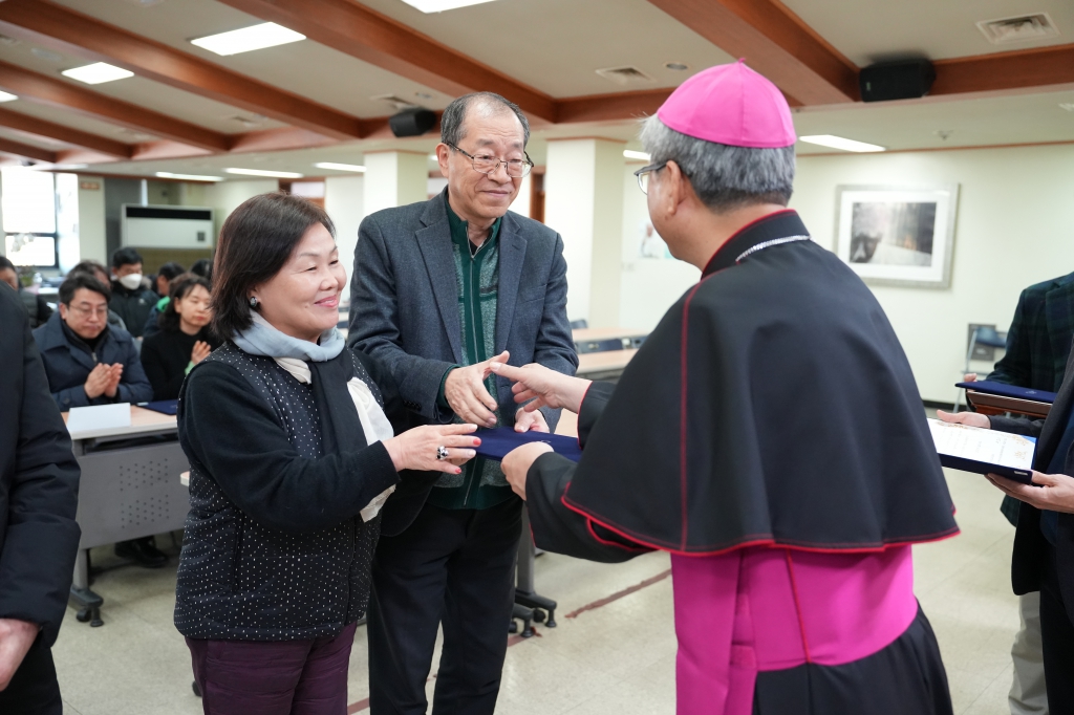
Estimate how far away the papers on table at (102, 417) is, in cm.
392.6
